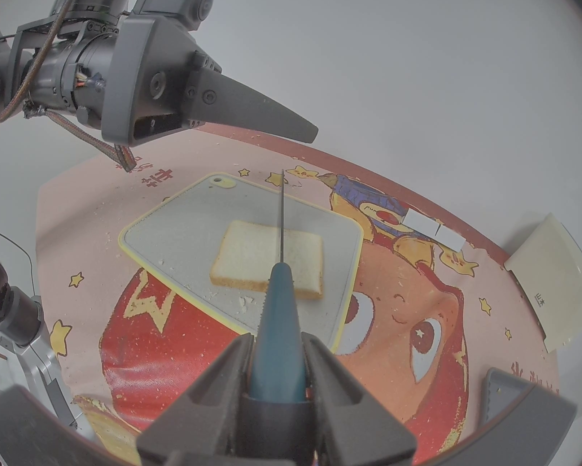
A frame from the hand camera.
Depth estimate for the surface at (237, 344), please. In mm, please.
74 mm
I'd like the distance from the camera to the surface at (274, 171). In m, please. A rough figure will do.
0.34 m
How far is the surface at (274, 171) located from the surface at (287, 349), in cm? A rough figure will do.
32 cm
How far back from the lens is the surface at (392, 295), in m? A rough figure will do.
0.18 m
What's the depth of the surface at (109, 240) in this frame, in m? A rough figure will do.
0.17 m
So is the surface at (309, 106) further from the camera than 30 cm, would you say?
yes
